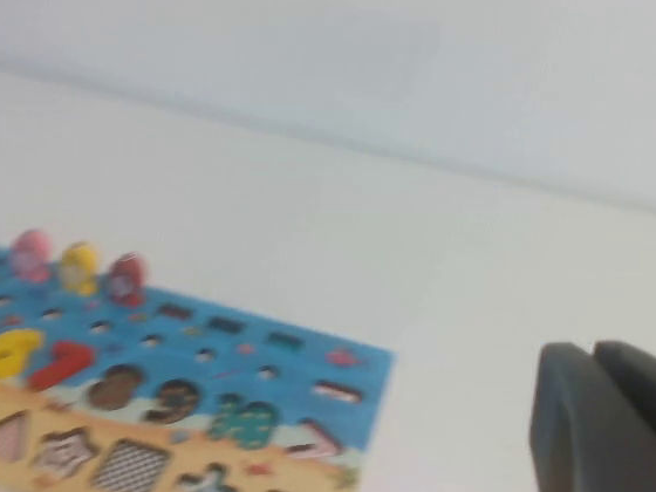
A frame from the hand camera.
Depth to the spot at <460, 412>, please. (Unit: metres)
0.465
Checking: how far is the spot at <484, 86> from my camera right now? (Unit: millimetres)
699
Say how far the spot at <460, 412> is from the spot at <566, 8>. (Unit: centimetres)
38.8
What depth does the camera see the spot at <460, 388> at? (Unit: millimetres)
485
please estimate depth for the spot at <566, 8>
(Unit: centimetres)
64.4
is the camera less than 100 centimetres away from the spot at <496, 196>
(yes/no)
yes
